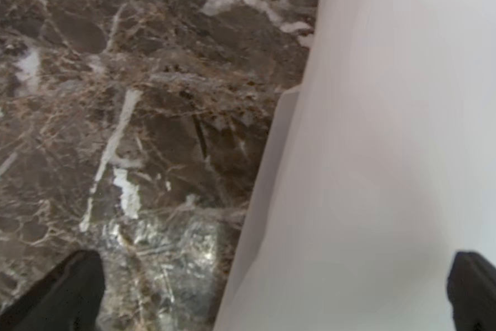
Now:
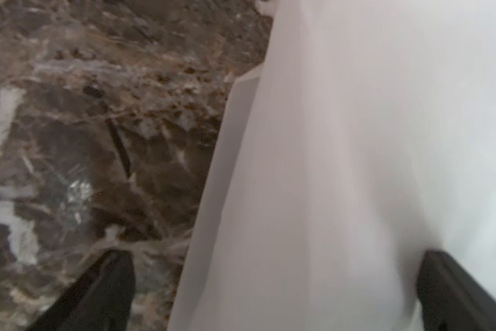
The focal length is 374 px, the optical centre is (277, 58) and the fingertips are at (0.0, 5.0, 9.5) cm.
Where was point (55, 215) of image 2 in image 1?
[153, 182]
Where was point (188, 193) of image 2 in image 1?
[245, 174]
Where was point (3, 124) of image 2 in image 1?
[126, 114]
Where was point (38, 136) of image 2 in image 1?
[148, 124]
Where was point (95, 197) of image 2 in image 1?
[181, 171]
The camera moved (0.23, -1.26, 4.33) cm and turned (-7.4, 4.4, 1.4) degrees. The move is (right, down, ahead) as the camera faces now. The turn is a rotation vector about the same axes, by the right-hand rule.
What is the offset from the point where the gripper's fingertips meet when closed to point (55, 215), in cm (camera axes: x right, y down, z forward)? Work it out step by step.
In image 1: (153, 182)
Lens distortion: small
Without the rotation = (153, 182) rotated by (7.4, -4.4, -1.4) degrees = (128, 136)
Disparity in y = 136 - 215 = -79 px
Pixels from centre = 136 - 58 = 78 px
Depth = (focal length · move down - pixels from centre · move ahead) / disparity = (374 · (-1.26) - 78 · 4.33) / (-79) = (-471.24 - 337.74) / (-79) = -808.98 / (-79) = 10.2 cm
Right of the camera ≈ -6.0 cm
Down from the camera ≈ 4.0 cm
From the fingertips = (right, down, depth) - fingertips = (-6.0, 4.0, 10.2) - (0.0, 5.0, 9.5) = (-6.0, -1.0, 0.7) cm
Between the fingers? no
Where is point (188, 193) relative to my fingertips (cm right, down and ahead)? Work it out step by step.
In image 1: (245, 174)
Lens distortion: small
Without the rotation = (245, 174) rotated by (7.4, -4.4, -1.4) degrees = (219, 125)
Disparity in y = 125 - 193 = -68 px
Pixels from centre = 125 - 58 = 67 px
Depth = (focal length · move down - pixels from centre · move ahead) / disparity = (374 · (-1.26) - 67 · 4.33) / (-68) = (-471.24 - 290.11) / (-68) = -761.35 / (-68) = 11.2 cm
Right of the camera ≈ -2.7 cm
Down from the camera ≈ 3.8 cm
From the fingertips = (right, down, depth) - fingertips = (-2.7, 3.8, 11.2) - (0.0, 5.0, 9.5) = (-2.7, -1.2, 1.7) cm
Between the fingers? no
